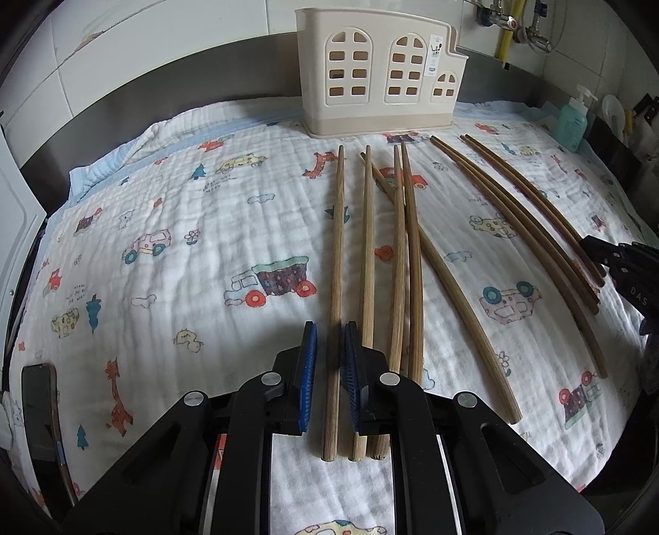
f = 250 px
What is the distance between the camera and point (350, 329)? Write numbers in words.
Eleven centimetres
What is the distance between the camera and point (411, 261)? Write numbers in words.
Fifteen centimetres
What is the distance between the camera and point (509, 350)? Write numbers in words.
Twelve centimetres
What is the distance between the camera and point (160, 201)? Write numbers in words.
Nineteen centimetres
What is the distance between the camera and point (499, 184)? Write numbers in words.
Nineteen centimetres
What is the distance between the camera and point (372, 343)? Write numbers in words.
Twelve centimetres
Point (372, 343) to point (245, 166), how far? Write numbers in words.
Nineteen centimetres
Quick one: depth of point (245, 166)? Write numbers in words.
Twenty-one centimetres
